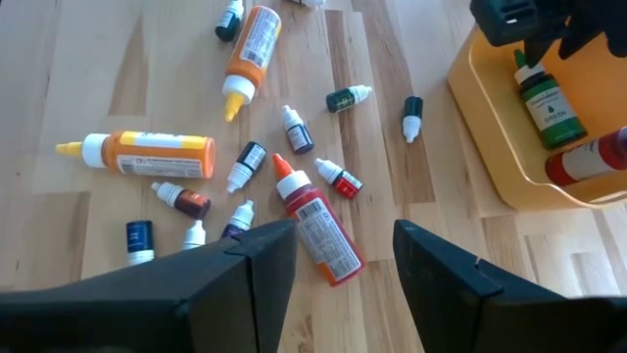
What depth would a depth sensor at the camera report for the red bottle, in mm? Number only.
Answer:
255
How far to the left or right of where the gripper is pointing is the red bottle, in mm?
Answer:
left 13
